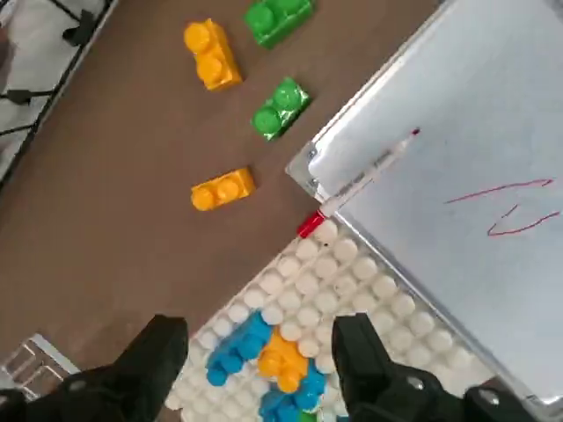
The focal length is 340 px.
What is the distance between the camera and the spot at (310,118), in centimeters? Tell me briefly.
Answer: From where the picture was taken, the spot at (310,118) is about 38.8 cm away.
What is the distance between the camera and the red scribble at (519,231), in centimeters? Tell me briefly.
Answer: From where the picture was taken, the red scribble at (519,231) is about 36.0 cm away.
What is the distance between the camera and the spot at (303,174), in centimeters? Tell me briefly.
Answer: From where the picture was taken, the spot at (303,174) is about 37.6 cm away.
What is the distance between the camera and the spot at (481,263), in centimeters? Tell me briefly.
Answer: From where the picture was taken, the spot at (481,263) is about 37.4 cm away.
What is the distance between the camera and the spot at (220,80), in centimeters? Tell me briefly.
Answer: From where the picture was taken, the spot at (220,80) is about 35.8 cm away.
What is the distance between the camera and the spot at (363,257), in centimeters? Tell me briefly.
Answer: From where the picture was taken, the spot at (363,257) is about 38.9 cm away.
